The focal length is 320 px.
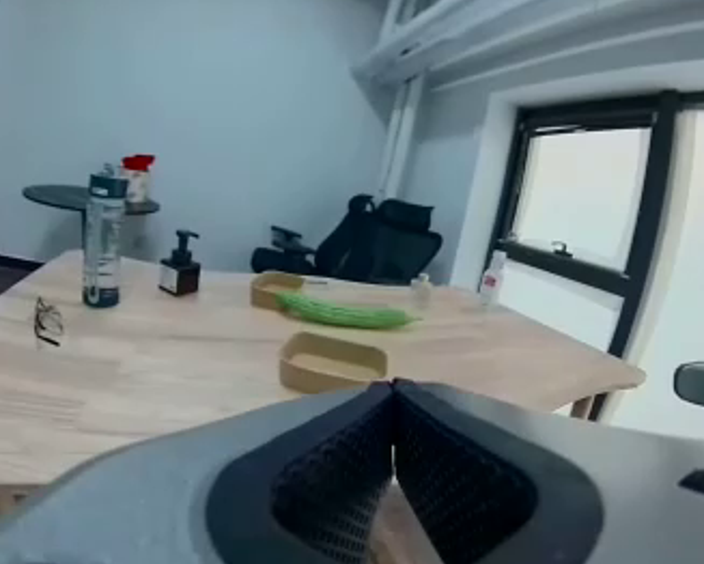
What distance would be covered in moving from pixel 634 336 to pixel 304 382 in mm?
1426

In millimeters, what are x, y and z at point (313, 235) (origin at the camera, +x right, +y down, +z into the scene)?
(-301, -351, 2488)

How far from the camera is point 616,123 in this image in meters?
1.15

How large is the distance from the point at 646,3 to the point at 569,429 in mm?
1641

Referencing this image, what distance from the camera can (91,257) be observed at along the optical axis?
19.79 inches

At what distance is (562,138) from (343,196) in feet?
5.27

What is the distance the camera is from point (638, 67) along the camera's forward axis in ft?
2.71

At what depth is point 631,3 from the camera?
2.334 feet

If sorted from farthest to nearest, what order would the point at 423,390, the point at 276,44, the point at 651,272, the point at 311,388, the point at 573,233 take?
1. the point at 276,44
2. the point at 573,233
3. the point at 651,272
4. the point at 311,388
5. the point at 423,390

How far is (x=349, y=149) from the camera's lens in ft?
7.87

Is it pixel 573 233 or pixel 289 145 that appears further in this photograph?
pixel 289 145

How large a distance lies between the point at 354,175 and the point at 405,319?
1956 mm

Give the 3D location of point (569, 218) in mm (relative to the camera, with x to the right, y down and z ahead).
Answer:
(1135, -300, 1469)

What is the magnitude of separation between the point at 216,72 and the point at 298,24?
718 millimetres

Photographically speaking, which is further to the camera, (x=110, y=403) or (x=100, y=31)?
(x=100, y=31)

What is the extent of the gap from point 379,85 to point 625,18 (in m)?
1.86

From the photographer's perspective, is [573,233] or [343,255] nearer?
[573,233]

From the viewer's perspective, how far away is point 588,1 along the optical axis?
0.77m

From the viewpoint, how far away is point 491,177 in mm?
1711

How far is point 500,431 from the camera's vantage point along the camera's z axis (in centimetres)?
7.7

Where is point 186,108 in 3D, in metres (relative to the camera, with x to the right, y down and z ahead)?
(-1.148, -1.126, 1.888)

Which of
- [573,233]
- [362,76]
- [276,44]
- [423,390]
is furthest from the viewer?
[362,76]

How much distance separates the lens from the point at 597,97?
3.949 ft
